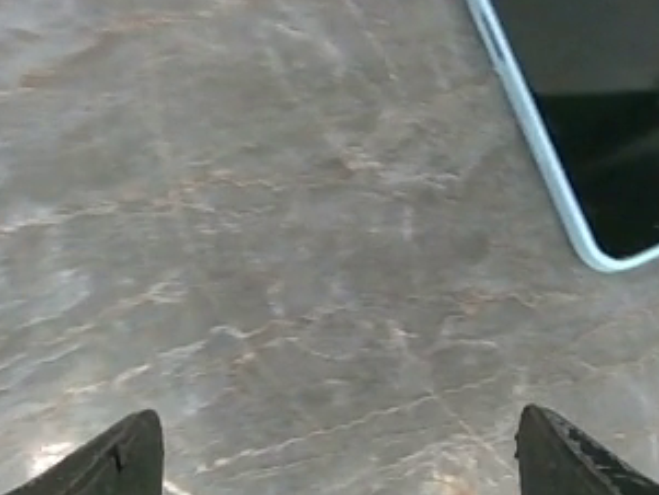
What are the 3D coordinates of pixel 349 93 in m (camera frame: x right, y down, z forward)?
(0.007, -0.056, 0.319)

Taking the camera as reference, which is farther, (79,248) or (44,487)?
(79,248)

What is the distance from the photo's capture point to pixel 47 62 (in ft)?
1.007

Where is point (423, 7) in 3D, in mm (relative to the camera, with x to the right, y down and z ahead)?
(35, -89, 328)

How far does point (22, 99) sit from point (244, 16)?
8.3 centimetres

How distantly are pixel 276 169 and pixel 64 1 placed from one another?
95mm

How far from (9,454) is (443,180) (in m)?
0.180

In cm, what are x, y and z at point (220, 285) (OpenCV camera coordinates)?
(-3.8, 1.4, 30.3)

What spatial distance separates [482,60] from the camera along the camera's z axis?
1.076 feet

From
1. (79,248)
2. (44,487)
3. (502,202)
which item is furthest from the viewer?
(502,202)

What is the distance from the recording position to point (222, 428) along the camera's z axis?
29.6 centimetres

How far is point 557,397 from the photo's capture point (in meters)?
0.313

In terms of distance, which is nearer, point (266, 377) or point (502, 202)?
point (266, 377)

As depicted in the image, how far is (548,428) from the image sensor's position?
132mm

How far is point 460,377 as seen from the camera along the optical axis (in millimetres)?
309

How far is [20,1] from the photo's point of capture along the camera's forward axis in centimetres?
30.9

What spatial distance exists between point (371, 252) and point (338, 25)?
3.33 inches

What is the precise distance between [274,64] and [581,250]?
131 millimetres

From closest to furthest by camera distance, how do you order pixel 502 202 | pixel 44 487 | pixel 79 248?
pixel 44 487, pixel 79 248, pixel 502 202

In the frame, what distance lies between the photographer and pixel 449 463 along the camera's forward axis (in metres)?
0.305

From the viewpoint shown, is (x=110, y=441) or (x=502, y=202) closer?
(x=110, y=441)

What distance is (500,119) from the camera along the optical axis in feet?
1.068

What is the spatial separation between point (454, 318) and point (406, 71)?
9.3cm
